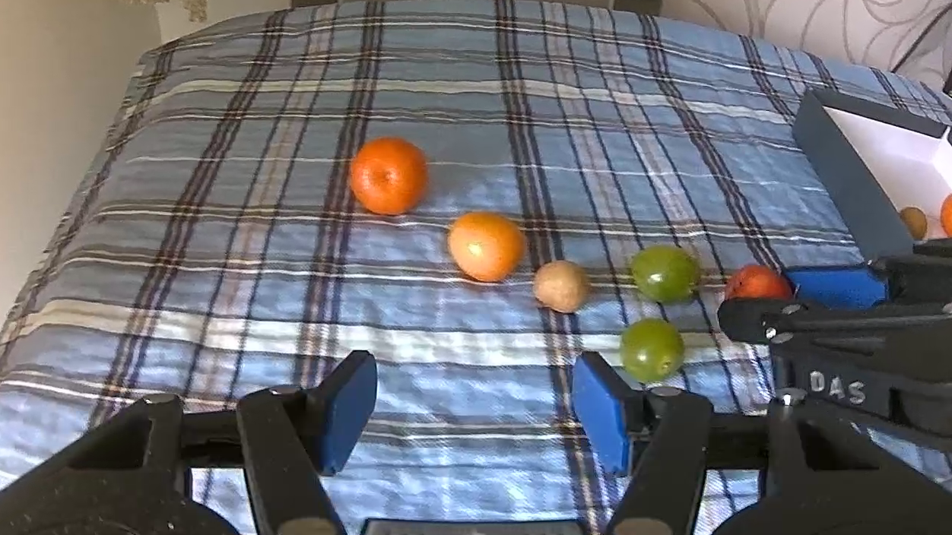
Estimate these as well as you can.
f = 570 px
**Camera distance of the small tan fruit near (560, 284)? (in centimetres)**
24.2 centimetres

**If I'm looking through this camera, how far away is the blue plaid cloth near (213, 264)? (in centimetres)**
25.7 centimetres

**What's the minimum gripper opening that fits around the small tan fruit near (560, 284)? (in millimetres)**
25 millimetres

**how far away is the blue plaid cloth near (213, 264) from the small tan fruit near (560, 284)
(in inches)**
6.5 inches

